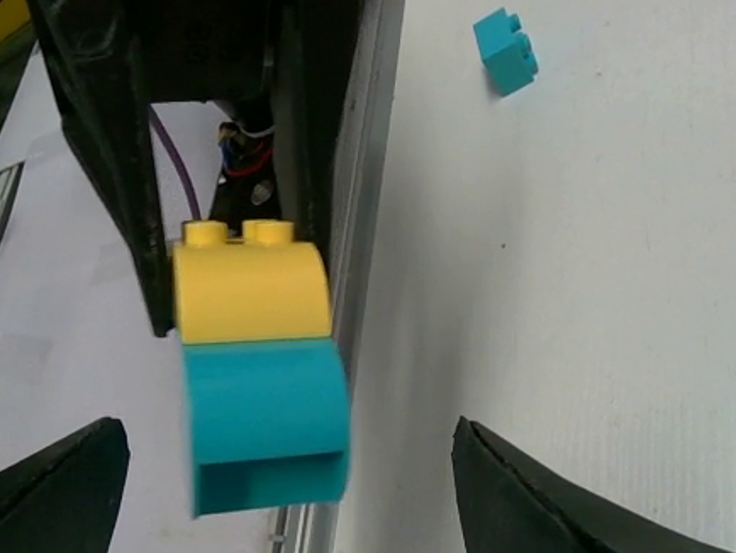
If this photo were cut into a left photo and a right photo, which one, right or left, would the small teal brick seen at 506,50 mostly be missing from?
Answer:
left
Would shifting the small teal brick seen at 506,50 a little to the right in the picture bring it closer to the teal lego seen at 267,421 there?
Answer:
no
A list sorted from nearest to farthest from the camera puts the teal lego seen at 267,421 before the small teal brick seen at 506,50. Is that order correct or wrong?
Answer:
correct
